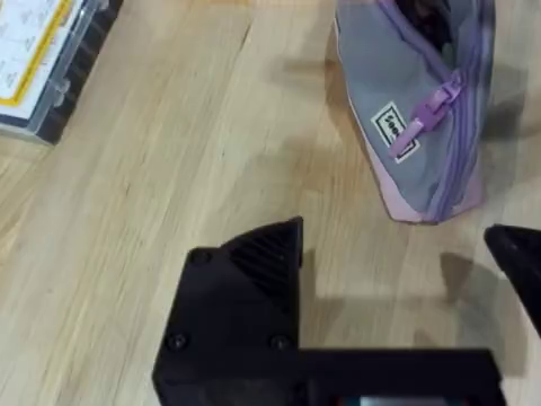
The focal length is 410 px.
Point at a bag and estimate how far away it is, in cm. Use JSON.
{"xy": [397, 79], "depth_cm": 28.0}
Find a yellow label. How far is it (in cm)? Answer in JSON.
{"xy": [14, 56], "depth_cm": 36.1}
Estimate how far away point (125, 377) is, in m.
0.31
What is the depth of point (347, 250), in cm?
31.7
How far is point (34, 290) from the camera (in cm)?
33.4
